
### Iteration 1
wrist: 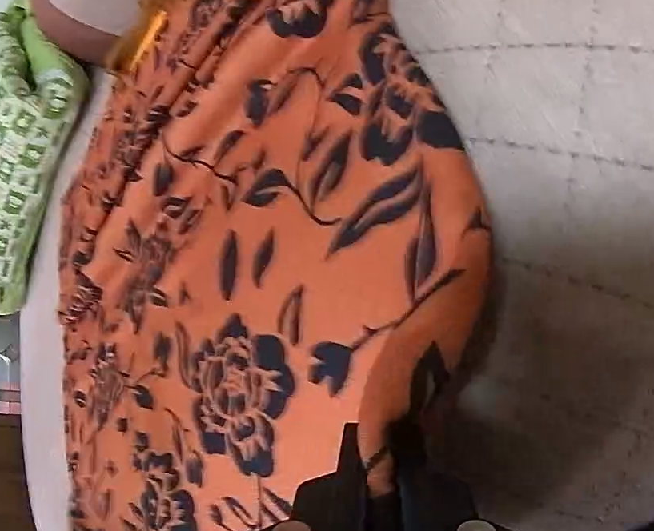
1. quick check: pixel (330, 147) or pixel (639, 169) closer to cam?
pixel (639, 169)
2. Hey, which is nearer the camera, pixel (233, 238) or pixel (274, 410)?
pixel (274, 410)
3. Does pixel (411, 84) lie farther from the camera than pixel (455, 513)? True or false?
true

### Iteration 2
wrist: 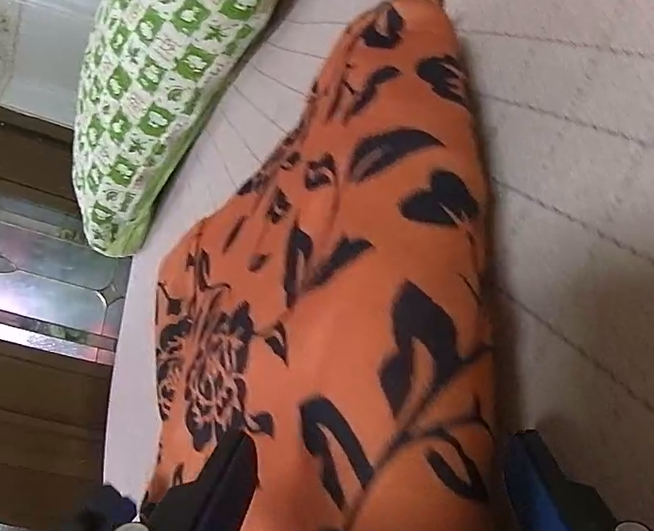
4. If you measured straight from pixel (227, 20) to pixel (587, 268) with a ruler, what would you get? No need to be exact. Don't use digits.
forty-six centimetres
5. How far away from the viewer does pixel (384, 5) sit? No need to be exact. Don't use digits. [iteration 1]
eighteen centimetres
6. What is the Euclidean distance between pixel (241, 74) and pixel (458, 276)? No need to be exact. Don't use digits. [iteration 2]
forty-nine centimetres
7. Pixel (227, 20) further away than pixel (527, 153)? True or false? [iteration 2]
true
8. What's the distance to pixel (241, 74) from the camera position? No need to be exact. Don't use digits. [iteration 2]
fifty-five centimetres
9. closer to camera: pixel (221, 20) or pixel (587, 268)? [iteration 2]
pixel (587, 268)
